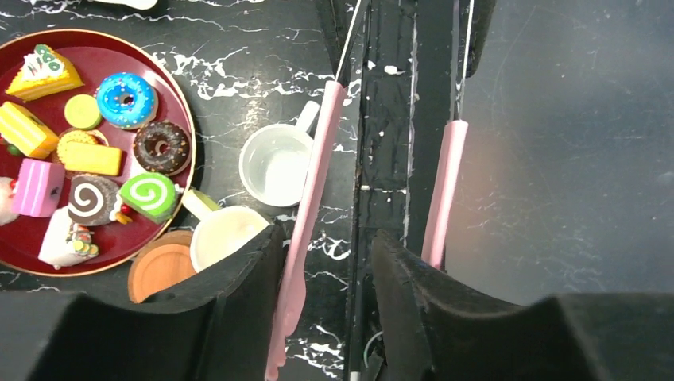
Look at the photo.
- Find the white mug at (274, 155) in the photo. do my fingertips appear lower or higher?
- Lower.
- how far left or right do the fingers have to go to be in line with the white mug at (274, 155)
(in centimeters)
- Left: 5.9 cm.
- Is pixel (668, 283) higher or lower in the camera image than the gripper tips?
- Lower.
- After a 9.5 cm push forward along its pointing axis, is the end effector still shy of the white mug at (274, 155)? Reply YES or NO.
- YES.
